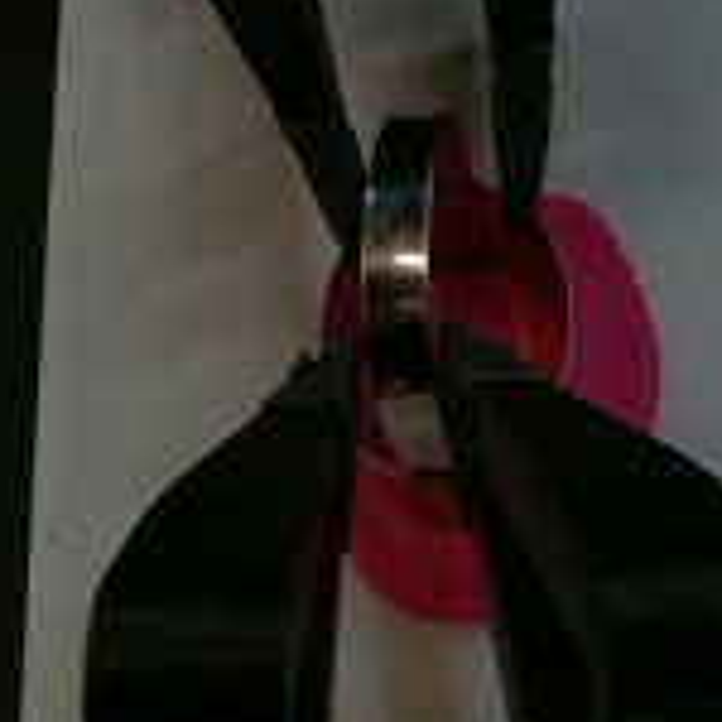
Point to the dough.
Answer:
[570,320]

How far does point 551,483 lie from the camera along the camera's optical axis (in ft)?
0.290

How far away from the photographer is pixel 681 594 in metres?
0.073

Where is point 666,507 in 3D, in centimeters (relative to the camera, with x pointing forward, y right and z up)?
(8.2, 3.3, -1.2)

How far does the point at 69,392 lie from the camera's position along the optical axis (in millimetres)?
235

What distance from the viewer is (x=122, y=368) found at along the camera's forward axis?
0.233 meters

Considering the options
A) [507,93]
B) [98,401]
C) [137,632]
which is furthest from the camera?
[98,401]

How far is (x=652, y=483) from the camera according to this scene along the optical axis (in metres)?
0.086

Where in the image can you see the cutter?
[406, 262]

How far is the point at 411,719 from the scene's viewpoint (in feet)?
0.598

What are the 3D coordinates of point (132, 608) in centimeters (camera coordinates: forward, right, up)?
(7.3, -2.2, -1.8)

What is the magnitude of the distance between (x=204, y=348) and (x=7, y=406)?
68mm

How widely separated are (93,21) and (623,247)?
211mm

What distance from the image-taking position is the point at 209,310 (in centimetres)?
23.3

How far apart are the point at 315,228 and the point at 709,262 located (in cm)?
11.3

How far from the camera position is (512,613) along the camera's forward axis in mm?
114

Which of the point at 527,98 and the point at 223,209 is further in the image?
the point at 223,209

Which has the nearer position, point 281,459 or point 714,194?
point 281,459

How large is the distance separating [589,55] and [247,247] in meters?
0.116
